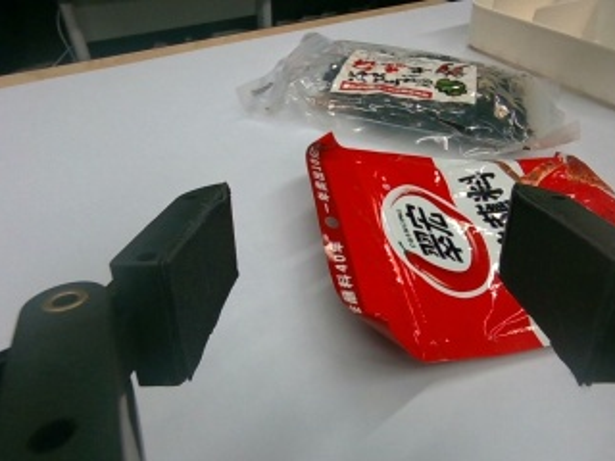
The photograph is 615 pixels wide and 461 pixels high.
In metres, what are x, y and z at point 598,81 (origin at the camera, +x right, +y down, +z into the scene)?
(0.286, -0.146, 0.383)

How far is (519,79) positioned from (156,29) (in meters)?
1.662

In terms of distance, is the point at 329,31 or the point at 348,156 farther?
the point at 329,31

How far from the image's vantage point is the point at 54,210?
0.262 m

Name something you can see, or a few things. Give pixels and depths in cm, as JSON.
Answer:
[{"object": "red packet", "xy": [444, 250], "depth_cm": 23.3}]

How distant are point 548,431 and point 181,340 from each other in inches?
6.48

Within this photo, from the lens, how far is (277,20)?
8.042 ft

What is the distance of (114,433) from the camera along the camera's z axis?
50 millimetres

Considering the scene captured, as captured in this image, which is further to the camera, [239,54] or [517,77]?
[239,54]

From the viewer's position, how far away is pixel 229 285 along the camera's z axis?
106 millimetres

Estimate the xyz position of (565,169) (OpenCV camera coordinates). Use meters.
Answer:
(0.183, -0.043, 0.280)

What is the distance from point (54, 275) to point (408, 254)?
184mm

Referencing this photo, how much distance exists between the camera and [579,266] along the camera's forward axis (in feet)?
0.263

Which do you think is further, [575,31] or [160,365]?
[575,31]

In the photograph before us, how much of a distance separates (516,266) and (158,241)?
0.086m

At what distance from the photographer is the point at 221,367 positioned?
18.7 cm

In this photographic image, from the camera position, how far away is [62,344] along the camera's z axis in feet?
0.210

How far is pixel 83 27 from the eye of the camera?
153.7cm
